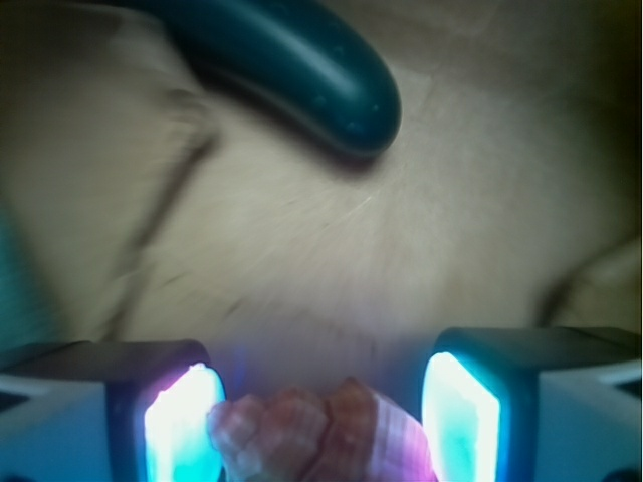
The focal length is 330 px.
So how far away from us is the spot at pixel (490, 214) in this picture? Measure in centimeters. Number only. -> 9.9
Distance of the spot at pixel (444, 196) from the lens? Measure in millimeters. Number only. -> 99
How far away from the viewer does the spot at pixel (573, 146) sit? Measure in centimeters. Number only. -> 10.4
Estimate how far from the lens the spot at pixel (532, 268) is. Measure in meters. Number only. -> 0.098
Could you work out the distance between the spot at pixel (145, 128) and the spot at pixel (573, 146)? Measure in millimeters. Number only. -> 137
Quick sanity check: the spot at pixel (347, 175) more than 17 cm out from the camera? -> No
